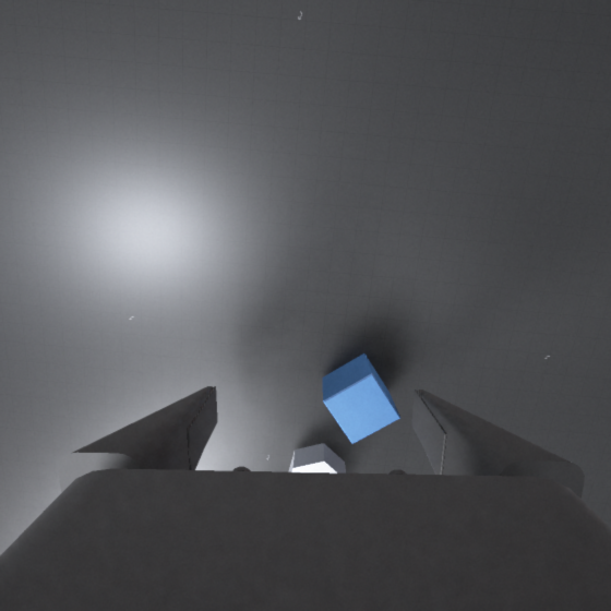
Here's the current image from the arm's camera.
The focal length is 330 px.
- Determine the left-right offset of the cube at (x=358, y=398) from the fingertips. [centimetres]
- Approximately 1.7 cm to the right.
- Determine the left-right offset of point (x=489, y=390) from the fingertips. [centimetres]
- Approximately 8.2 cm to the right.
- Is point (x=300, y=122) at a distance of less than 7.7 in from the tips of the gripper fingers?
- yes
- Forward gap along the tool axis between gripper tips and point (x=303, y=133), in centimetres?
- 1.6 cm forward.
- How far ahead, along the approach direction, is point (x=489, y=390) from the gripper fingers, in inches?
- I'd say 0.7 in.
